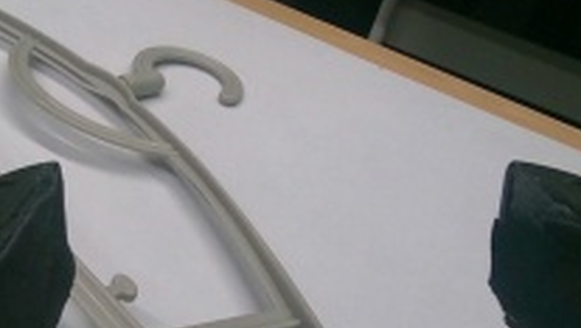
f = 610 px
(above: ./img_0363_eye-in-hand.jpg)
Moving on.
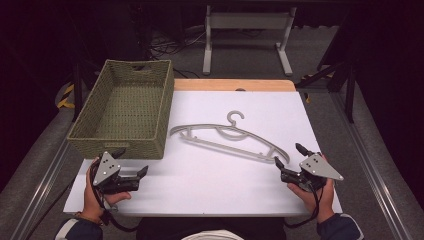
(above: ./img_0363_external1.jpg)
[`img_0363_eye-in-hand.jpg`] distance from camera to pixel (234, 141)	12.4 in.
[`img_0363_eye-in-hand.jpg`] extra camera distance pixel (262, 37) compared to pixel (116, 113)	5.4 in.
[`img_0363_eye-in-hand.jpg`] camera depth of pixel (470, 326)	10.2 in.
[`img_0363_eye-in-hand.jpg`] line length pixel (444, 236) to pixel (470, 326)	2.2 in.
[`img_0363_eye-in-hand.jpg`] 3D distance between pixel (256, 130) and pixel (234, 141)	0.8 in.
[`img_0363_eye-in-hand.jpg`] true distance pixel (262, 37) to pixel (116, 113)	6.5 in.
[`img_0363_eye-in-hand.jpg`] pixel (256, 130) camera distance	13.1 in.
